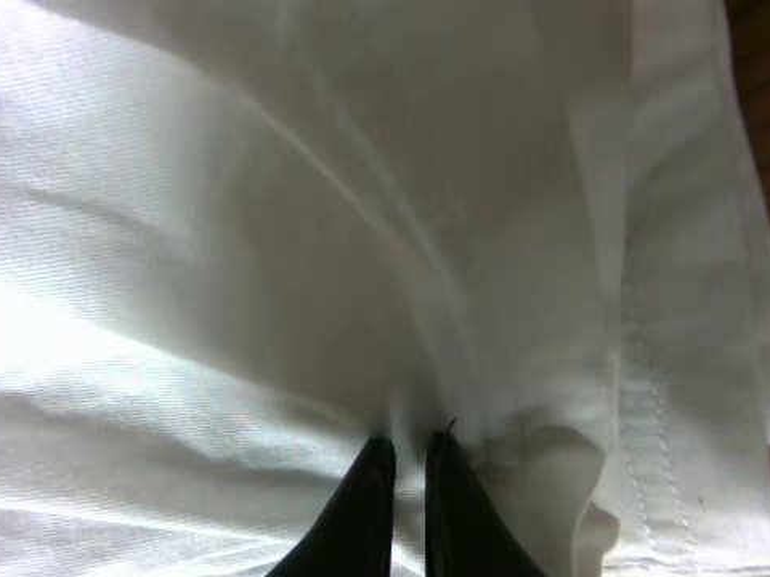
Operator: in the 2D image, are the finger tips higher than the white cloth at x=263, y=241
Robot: no
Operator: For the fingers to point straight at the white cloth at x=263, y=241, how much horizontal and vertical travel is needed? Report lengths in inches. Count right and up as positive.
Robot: [-0.9, 1.7]
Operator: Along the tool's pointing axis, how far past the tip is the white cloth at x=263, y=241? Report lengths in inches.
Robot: 0.2
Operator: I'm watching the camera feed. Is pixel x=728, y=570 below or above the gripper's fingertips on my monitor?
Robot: below
